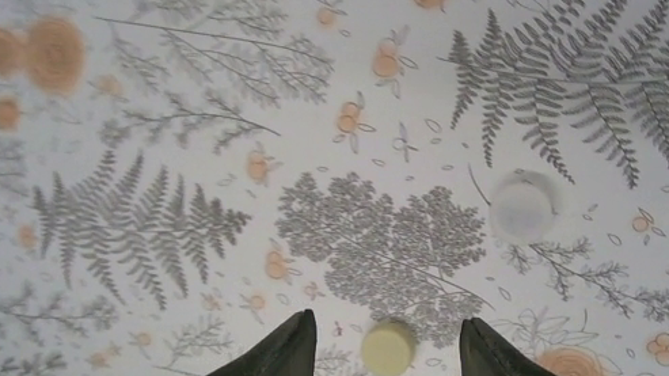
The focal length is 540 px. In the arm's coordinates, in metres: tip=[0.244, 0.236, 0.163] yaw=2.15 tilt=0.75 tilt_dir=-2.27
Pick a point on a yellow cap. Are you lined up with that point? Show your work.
Yellow cap: pixel (390, 348)
Where the gripper would land, going straight down: (459, 250)
Offset right in the picture ≈ -0.036 m
Offset up in the picture ≈ -0.055 m
Picture right, in the arm's axes = (cos(yaw), sin(yaw)) = (cos(2.15), sin(2.15)) = (-0.547, 0.837)
Picture up, in the arm's axes = (-sin(yaw), cos(yaw)) = (-0.837, -0.547)
Move = offset right * picture right + offset up * picture up = -0.036 * (-0.547, 0.837) + (-0.055) * (-0.837, -0.547) = (0.066, 0.000) m
New position = tip + move = (0.244, 0.236) + (0.066, 0.000) = (0.310, 0.236) m
Length of the move = sqrt(0.066^2 + 0.000^2) = 0.066 m
Lined up (within 0.02 m)? 0.066 >= 0.02, so no
